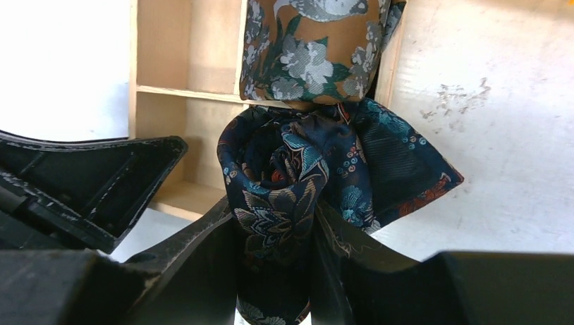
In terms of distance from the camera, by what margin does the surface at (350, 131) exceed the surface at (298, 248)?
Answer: 0.8 inches
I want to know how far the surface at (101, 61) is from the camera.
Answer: 10.4 inches
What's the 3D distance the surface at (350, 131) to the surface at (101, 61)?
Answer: 9.8 inches
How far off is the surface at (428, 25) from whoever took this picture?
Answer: 7.1 inches
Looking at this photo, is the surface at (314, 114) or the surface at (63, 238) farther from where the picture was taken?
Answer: The surface at (63, 238)
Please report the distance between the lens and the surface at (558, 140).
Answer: 6.6 inches
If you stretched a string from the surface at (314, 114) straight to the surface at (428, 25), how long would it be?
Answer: 4.2 inches
